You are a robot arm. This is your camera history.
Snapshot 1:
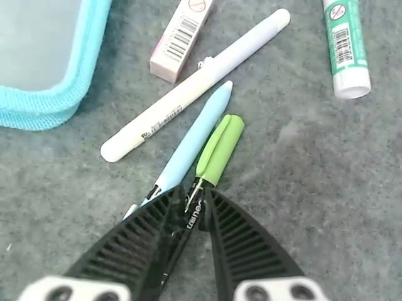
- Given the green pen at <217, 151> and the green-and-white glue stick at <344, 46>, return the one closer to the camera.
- Closer: the green pen
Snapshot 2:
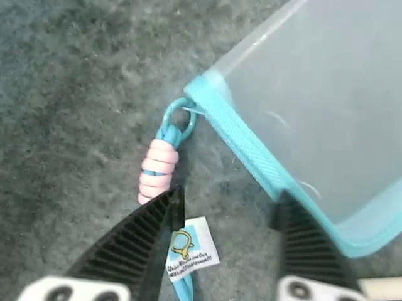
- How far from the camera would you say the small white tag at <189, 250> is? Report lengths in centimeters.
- 16 cm.
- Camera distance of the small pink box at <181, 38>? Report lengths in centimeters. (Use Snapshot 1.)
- Close to 16 cm.
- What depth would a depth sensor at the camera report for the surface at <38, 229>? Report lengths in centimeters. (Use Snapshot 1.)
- Depth: 14 cm.
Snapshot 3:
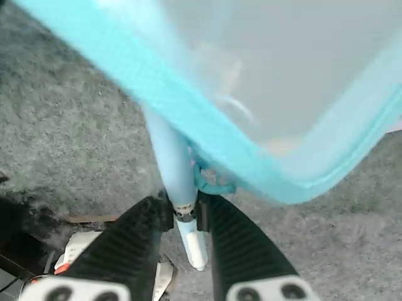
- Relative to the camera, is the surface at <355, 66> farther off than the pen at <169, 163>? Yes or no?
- yes
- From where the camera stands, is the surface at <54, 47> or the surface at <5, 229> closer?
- Pretty sure it's the surface at <54, 47>.
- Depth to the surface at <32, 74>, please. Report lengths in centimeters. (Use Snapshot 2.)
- Depth: 15 cm.
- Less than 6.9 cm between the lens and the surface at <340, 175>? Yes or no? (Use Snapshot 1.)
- no
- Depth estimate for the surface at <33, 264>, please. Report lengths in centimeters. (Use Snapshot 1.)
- Around 13 cm.
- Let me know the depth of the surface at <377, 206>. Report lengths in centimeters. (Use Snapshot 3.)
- Its depth is about 22 cm.
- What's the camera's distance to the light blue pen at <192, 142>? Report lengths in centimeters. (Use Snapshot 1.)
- 15 cm from the camera.
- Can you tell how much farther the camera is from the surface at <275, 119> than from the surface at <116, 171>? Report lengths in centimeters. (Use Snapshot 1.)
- My estimate is 2 cm.
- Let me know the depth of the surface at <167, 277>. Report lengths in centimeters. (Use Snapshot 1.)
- Around 14 cm.
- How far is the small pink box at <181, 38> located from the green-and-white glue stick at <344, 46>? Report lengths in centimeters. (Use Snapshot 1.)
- ~10 cm
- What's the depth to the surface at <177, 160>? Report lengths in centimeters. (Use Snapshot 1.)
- It's 15 cm away.
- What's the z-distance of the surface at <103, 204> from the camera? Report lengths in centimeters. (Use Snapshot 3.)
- 24 cm or so.
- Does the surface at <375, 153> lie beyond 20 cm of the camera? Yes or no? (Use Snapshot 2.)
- no
